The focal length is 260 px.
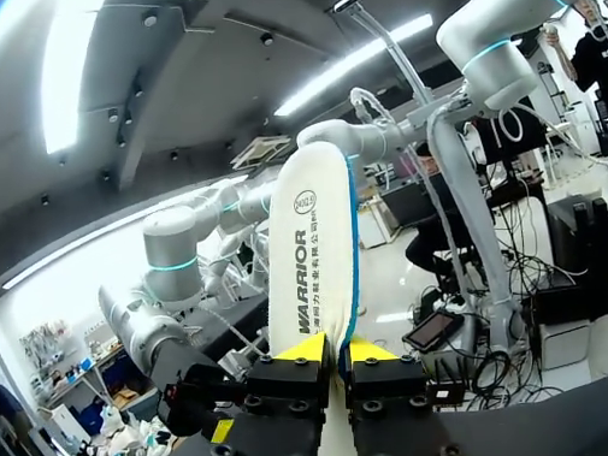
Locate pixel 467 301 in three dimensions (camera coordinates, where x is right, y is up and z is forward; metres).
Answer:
(0.747, -0.336, 0.961)

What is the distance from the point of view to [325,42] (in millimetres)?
3153

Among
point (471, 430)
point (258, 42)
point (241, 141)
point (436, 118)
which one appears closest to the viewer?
point (471, 430)

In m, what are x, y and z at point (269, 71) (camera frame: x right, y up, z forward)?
(-0.627, 2.473, 3.469)

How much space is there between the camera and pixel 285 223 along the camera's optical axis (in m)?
0.150

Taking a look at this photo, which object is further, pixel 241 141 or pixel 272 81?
pixel 241 141

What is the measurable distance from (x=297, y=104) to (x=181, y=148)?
2.321m

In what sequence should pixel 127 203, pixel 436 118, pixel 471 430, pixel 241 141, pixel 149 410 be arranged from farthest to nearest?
pixel 241 141
pixel 127 203
pixel 149 410
pixel 436 118
pixel 471 430

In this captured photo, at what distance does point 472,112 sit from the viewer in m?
0.605

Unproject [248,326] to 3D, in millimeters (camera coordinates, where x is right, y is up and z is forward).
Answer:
(-313, -529, 1293)

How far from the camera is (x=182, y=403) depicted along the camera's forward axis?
0.193 m

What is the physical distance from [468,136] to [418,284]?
1.783 metres

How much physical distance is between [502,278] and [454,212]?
14.86 inches

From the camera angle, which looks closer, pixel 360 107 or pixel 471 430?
pixel 471 430

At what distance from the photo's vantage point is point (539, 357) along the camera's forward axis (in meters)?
0.597

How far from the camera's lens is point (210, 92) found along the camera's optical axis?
328.0 cm

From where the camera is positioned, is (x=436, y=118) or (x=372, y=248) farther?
(x=372, y=248)

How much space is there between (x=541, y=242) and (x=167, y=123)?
4956 millimetres

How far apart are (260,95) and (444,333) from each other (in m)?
4.377

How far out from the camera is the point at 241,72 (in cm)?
321.7

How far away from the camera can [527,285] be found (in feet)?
2.599

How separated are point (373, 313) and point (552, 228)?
1.658 m

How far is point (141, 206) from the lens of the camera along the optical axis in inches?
151.94
